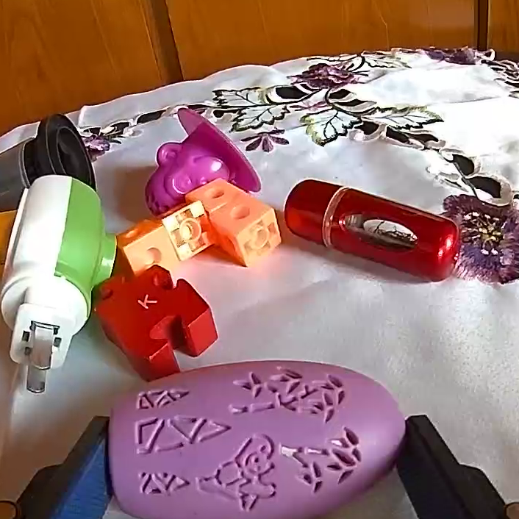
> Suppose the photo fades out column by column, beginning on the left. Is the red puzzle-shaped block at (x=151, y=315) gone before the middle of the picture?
Yes
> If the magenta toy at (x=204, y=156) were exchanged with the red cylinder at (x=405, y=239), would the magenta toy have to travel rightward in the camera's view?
Yes
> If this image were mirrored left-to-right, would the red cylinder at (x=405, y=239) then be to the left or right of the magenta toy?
Left
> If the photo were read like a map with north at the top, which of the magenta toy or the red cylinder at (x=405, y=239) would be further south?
The red cylinder
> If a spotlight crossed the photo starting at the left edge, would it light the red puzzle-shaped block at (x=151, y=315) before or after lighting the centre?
Before
